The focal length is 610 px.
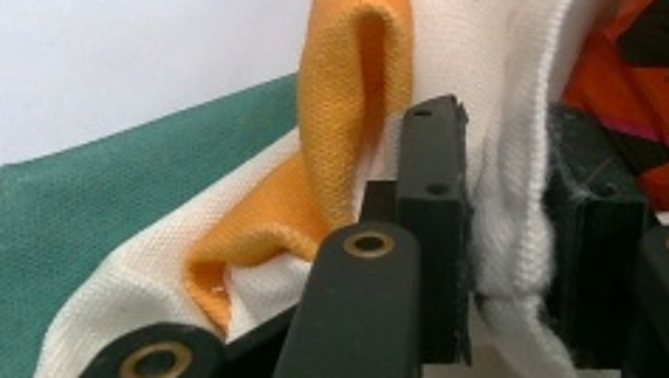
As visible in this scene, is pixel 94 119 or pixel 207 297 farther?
pixel 94 119

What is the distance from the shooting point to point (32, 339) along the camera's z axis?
0.362 feet

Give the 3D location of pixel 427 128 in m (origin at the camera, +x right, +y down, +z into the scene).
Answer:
(0.015, -0.009, 0.094)

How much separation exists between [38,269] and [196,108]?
57 mm

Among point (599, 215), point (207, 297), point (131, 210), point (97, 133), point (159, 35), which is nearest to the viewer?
point (599, 215)

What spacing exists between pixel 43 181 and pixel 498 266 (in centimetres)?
9.3

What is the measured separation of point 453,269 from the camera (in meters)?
0.08

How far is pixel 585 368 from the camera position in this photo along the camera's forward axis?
3.15 inches

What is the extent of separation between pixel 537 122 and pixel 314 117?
1.52 inches

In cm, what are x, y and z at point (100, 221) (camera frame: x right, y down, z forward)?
(-4.5, 0.6, 13.0)

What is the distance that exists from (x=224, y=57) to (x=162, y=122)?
0.106 feet

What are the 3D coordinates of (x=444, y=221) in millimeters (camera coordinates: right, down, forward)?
(14, 4, 78)

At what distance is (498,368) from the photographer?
3.97 inches

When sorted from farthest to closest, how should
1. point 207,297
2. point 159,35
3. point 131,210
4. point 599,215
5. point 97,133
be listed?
point 159,35
point 97,133
point 131,210
point 207,297
point 599,215

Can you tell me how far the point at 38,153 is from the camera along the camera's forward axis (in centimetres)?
15.3

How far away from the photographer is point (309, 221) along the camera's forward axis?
4.41 inches

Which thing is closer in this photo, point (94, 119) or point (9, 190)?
point (9, 190)

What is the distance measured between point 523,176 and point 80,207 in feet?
0.29

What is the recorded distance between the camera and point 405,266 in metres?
0.07

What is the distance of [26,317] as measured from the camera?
0.11 metres

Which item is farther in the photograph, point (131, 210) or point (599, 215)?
point (131, 210)

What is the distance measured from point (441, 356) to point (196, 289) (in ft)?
0.15

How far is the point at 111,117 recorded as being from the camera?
0.16 meters
